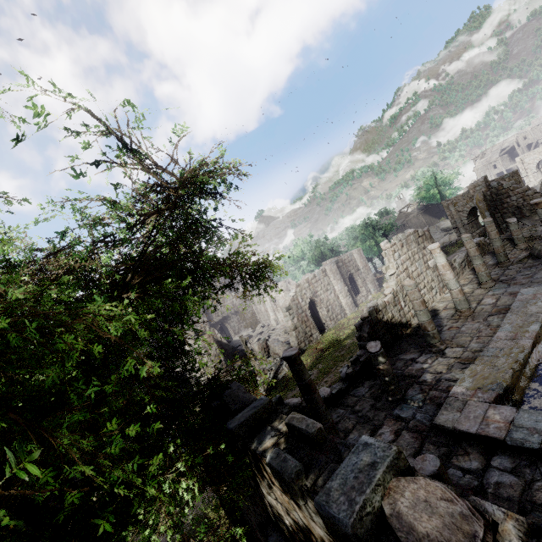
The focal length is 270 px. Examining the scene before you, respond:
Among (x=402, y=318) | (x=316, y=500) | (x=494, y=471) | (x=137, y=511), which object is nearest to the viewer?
(x=316, y=500)

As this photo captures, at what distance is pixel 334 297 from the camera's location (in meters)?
29.2

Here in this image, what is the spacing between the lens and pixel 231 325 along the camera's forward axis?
4359 cm

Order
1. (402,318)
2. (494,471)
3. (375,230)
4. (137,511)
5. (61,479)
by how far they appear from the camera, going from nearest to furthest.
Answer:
1. (137,511)
2. (61,479)
3. (494,471)
4. (402,318)
5. (375,230)

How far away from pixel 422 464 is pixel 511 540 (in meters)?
5.18

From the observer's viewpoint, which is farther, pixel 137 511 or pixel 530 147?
pixel 530 147

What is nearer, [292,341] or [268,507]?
[268,507]

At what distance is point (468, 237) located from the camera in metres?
15.7

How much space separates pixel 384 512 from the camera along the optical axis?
2.10 m

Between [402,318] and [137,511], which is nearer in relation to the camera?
[137,511]

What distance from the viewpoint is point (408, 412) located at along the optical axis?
9555mm

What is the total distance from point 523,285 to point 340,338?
526 inches

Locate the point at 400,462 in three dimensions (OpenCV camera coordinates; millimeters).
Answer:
(1120, 1663, 2350)

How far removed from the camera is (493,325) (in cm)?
1217

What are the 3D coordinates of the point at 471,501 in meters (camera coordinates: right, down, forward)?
(1.49, 1.72, 2.02)

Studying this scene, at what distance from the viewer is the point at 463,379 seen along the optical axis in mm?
9281

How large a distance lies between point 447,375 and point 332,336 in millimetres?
15548

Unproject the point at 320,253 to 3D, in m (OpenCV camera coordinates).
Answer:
(7.91, -2.77, 43.25)

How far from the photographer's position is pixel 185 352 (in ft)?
20.2

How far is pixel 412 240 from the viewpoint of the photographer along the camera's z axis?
689 inches

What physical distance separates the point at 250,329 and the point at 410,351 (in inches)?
1135

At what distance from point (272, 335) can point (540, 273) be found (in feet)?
91.8

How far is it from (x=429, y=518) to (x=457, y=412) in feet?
26.7
